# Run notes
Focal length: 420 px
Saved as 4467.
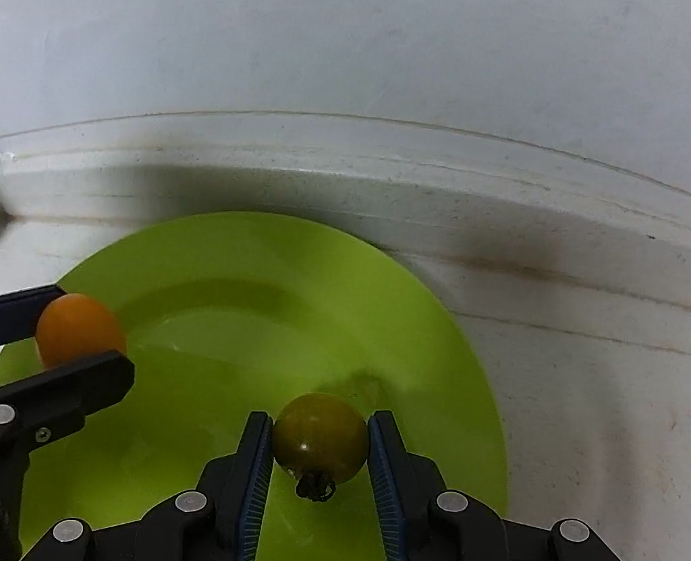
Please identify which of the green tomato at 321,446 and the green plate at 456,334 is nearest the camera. The green tomato.
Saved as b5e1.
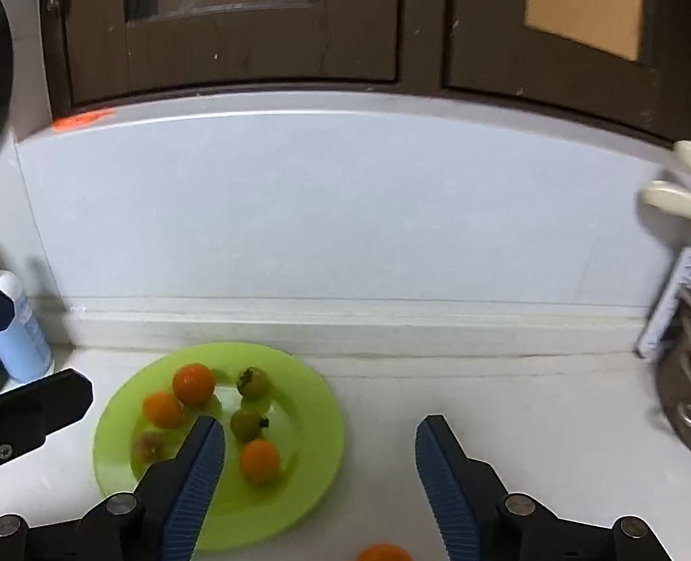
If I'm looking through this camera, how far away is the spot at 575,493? 11.7 inches.
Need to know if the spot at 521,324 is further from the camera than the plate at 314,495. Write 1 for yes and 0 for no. 1
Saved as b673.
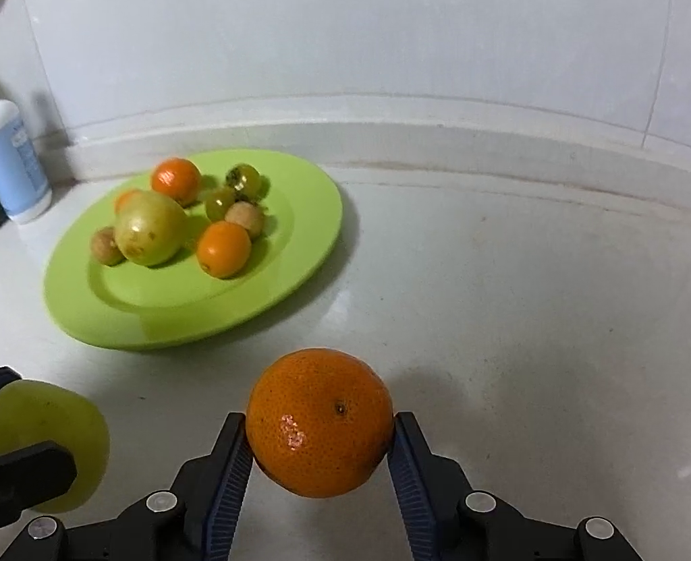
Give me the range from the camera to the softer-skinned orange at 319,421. 3.8 inches.
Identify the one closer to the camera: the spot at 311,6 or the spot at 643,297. The spot at 643,297.
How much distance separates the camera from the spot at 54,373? 8.1 inches.
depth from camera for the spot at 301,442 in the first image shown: 4.2 inches.
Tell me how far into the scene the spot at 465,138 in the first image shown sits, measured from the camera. 6.2 inches.
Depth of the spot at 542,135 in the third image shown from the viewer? 12.2 inches.
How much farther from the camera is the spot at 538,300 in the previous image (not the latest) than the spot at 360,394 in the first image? 11.0 inches.
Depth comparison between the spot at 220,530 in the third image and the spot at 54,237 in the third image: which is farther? The spot at 54,237 in the third image.
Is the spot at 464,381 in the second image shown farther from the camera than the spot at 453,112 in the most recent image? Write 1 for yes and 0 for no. 1
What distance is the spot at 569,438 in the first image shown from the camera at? 5.7 inches.
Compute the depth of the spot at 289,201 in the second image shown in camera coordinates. 14.1 inches.
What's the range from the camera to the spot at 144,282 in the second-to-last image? 15.6 inches.
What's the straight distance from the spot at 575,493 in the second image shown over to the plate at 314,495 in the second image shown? 9.2 inches.
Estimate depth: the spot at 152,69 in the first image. 6.0 inches.
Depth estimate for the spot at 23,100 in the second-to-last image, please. 11.6 inches.
